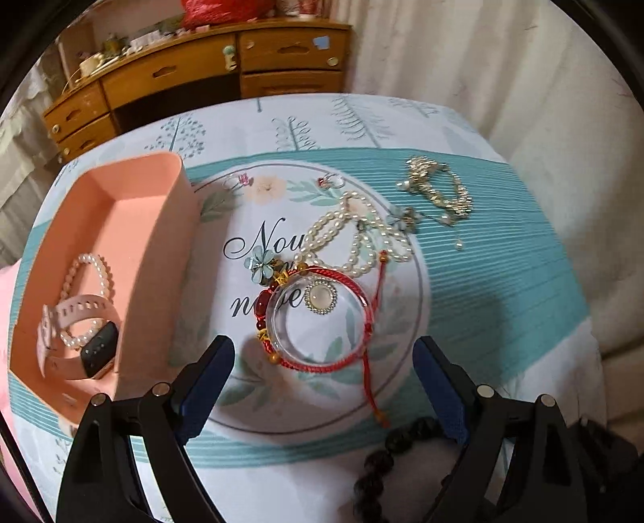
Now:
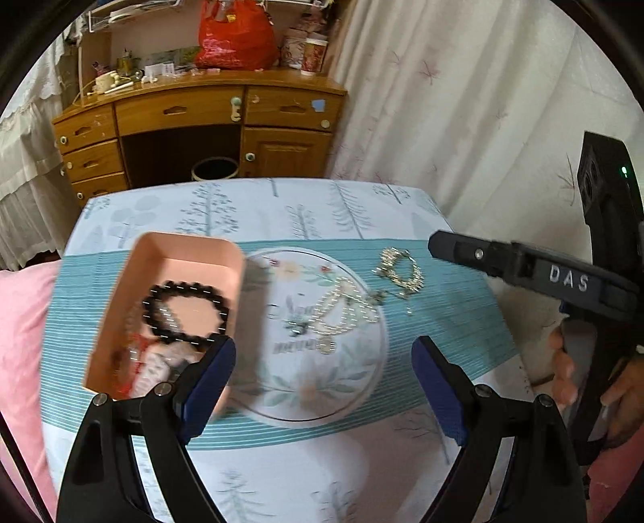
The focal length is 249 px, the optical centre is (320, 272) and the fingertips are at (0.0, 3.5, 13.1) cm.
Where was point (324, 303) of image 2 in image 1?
[320, 230]
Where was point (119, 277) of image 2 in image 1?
[49, 230]
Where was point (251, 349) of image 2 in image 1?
[198, 311]
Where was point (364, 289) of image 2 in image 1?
[386, 208]
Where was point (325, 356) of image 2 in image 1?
[321, 318]
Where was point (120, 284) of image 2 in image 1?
[48, 237]
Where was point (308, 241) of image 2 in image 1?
[300, 152]
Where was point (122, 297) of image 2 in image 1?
[51, 254]
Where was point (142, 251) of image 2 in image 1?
[80, 195]
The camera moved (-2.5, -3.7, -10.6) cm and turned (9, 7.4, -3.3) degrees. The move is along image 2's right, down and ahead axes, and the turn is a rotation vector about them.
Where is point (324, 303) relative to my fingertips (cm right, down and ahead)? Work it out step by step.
Match in image 1: (320, 230)
Lens distortion: small
Without the rotation = (320, 230) rotated by (-9, -7.4, 3.3) degrees = (289, 269)
Shift in x = 289 - 324 = -35 px
Pixels from centre = 289 - 320 = -31 px
Depth = (focal length · move right - pixels from centre · move ahead) / shift = (249 · (-2.5) - (-31) · (-10.6)) / (-35) = (-622.5 - 328.6) / (-35) = -951.1 / (-35) = 27.2 cm
Right of the camera = (x - centre x) · depth / focal length = (324 - 320) · 27.2 / 249 = 0.4 cm
Down from the camera = (y - centre y) · depth / focal length = (303 - 272) · 27.2 / 249 = 3.4 cm
From the fingertips = (right, down, depth) - fingertips = (0.4, 3.4, 27.2) - (0.0, 3.5, 13.1) = (0.4, -0.1, 14.1) cm
Between the fingers? no
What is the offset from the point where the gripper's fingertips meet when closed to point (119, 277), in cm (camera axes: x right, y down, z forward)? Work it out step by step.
Match in image 1: (49, 230)
Lens distortion: too large to triangulate
Estimated depth ≈ 18.4 cm
Right of the camera ≈ -19.6 cm
Down from the camera ≈ 0.5 cm
From the fingertips = (right, down, depth) - fingertips = (-19.6, 0.5, 18.4) - (0.0, 3.5, 13.1) = (-19.6, -3.0, 5.3) cm
Between the fingers? no
